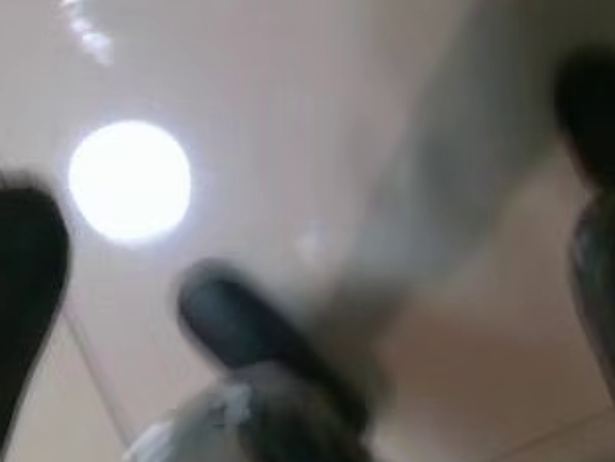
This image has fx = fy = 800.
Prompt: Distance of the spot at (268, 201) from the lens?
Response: 63.4 cm

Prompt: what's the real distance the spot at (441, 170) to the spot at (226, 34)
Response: 19.9 cm

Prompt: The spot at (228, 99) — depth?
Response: 62.5 cm

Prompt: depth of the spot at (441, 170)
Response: 63.8 cm

